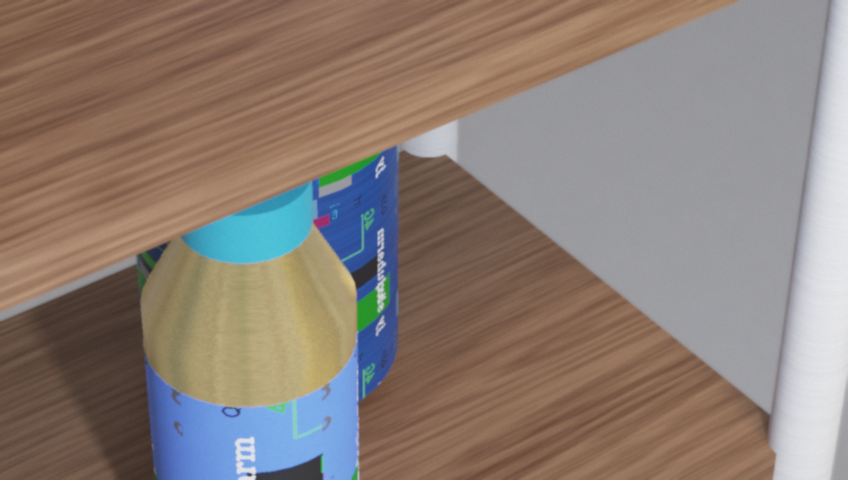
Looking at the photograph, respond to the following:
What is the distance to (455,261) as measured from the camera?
26.21 inches

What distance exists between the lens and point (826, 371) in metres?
0.58

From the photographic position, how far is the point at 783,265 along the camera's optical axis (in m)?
2.31

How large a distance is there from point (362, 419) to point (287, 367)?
0.344 ft

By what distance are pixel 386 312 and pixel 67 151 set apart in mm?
187

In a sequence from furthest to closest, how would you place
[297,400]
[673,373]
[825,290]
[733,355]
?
[733,355] > [673,373] > [825,290] > [297,400]

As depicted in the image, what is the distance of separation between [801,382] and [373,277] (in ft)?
0.36

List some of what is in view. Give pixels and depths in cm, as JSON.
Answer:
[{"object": "bottle", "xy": [253, 350], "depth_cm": 50.8}]

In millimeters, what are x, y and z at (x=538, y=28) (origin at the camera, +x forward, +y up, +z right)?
(464, 42, 23)

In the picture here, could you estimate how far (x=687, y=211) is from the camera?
237.7cm

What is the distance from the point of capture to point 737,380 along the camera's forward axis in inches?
85.60

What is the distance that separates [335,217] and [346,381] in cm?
5.3

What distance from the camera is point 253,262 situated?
503 mm

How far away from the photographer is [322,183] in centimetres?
55.8

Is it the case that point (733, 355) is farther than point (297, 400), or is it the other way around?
point (733, 355)

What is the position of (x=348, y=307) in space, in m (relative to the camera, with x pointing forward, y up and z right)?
(0.523, -0.015, -0.017)

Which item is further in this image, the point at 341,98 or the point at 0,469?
the point at 0,469

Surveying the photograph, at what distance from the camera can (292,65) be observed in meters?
0.45
